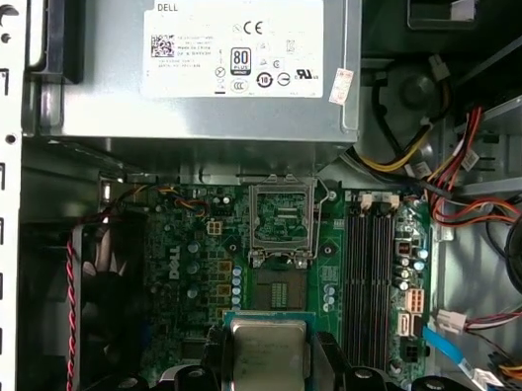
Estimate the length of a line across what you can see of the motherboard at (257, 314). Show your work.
Real span ≈ 22.1 cm
Edges: (149, 312), (427, 318)
Span in the image = √((427 − 149)² + (318 − 312)²) = 278 px
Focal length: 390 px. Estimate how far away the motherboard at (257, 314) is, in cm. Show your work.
Distance = focal length × real span / span in the image = 390 × 22.1 / 278 = 31.0 cm
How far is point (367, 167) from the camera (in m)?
0.294
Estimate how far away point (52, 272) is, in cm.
17.4
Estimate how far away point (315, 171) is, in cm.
27.3
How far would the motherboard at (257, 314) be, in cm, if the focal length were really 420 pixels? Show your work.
Distance = focal length × real span / span in the image = 420 × 22.1 / 278 = 33.4 cm
